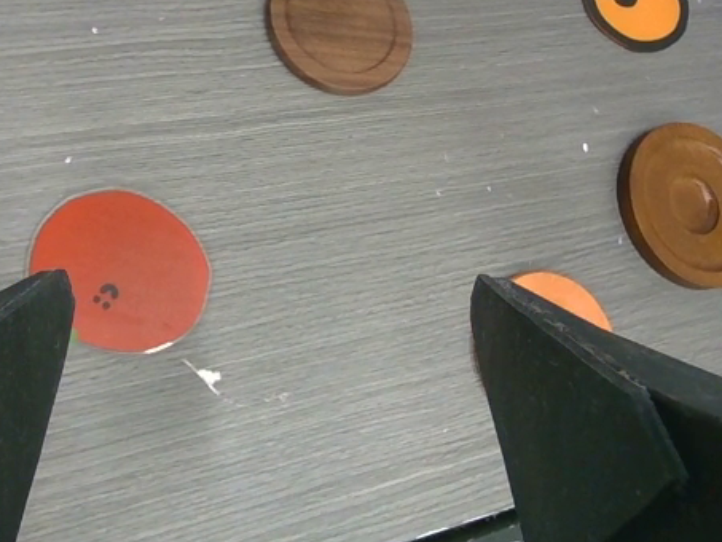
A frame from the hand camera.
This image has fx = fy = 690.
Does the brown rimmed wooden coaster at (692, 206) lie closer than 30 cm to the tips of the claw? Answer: No
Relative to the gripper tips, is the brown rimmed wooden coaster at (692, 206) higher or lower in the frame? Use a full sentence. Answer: The brown rimmed wooden coaster at (692, 206) is higher in the frame.
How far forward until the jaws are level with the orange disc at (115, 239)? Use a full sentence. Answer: The approach depth from the fingertips to the orange disc at (115, 239) is about 0.120 m.
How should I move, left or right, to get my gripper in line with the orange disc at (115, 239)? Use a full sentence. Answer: Aligning the TCP with the orange disc at (115, 239) requires a shift to the left.
